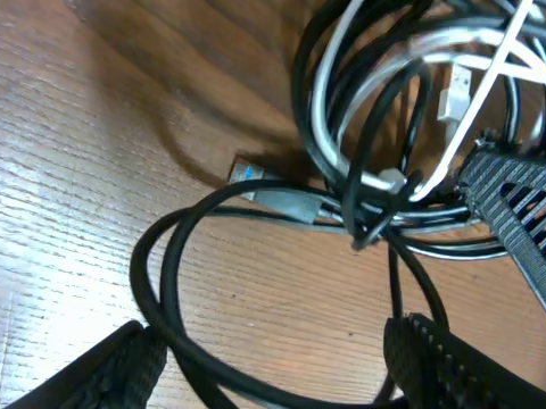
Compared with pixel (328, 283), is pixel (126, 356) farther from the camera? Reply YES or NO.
NO

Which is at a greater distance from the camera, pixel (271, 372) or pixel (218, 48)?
pixel (271, 372)

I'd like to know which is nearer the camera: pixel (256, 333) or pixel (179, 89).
pixel (179, 89)

